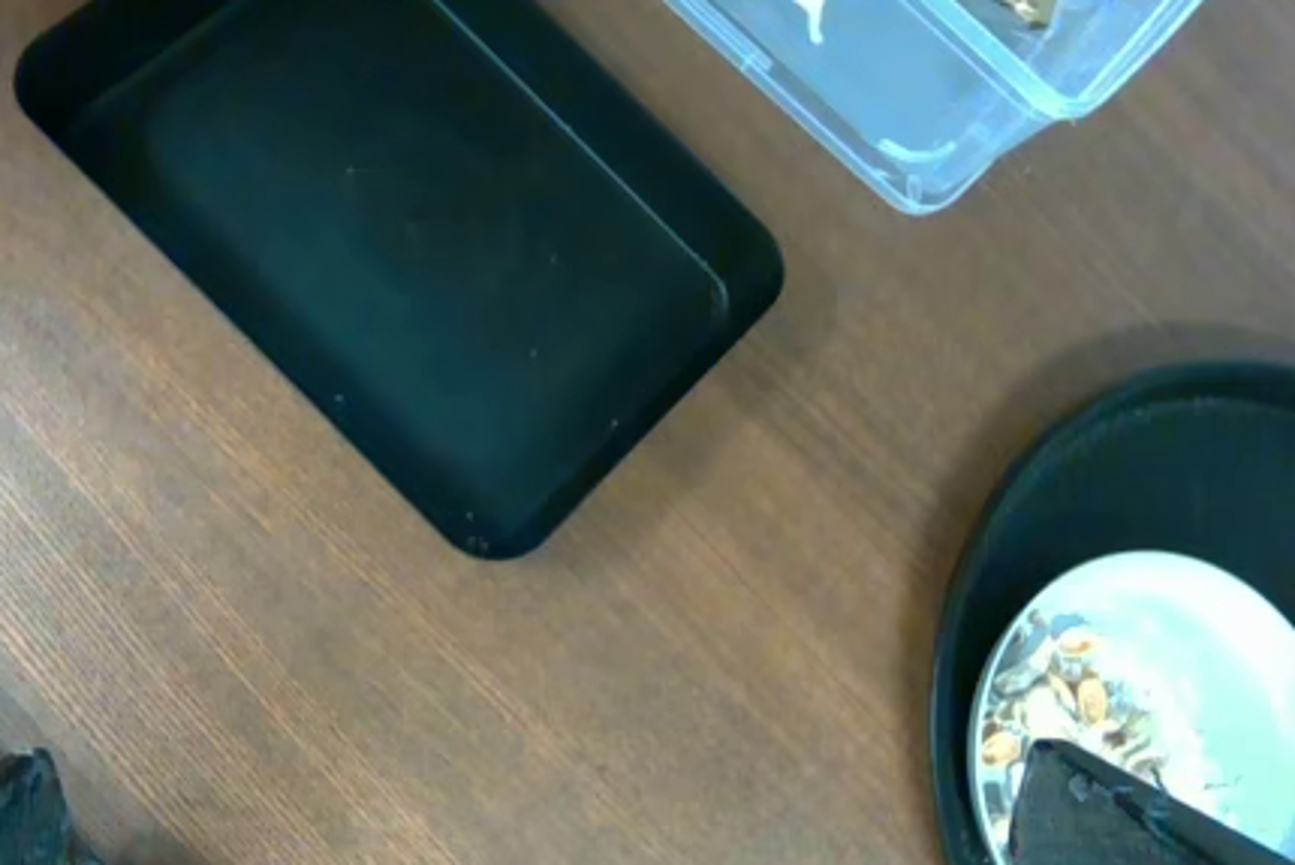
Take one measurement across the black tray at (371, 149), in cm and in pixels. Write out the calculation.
True span ~ 19.1 cm
Opposite edges: (246, 333), (555, 24)
Span in pixels = sqrt((555 - 246)**2 + (333 - 24)**2) = 437 px
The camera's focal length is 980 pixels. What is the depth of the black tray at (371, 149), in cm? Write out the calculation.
Depth = focal length * true span / span in pixels = 980 * 19.1 / 437 = 42.8 cm
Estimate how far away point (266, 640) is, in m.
0.375
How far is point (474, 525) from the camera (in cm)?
39.8
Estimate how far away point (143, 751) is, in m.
0.360
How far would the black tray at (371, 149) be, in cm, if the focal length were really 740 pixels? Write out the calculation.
Depth = focal length * true span / span in pixels = 740 * 19.1 / 437 = 32.3 cm
